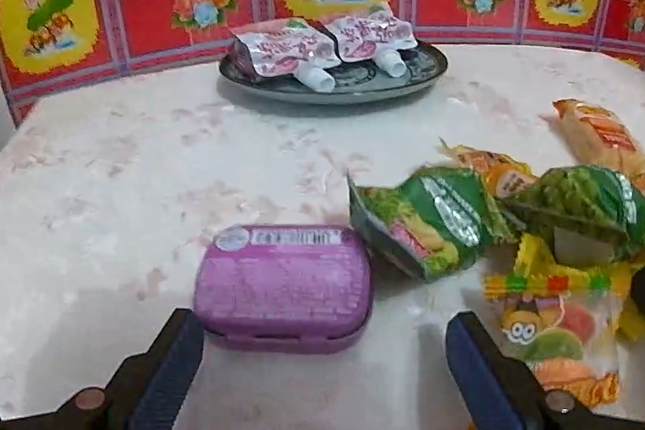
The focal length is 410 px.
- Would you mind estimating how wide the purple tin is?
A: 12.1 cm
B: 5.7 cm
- B
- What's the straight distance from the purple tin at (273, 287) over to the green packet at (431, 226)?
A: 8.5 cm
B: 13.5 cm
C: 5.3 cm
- C
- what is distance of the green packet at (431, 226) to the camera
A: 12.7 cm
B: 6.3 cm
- A
